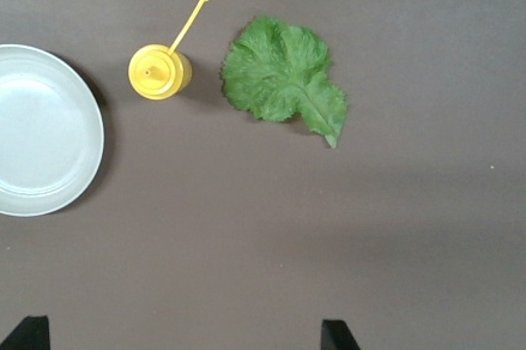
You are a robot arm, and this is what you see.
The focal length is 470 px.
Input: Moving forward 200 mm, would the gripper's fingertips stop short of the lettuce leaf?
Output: yes
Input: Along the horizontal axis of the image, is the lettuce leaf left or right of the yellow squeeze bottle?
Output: right
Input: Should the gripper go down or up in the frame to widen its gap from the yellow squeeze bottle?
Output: down
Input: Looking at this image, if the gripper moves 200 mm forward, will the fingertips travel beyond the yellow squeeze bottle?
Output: no
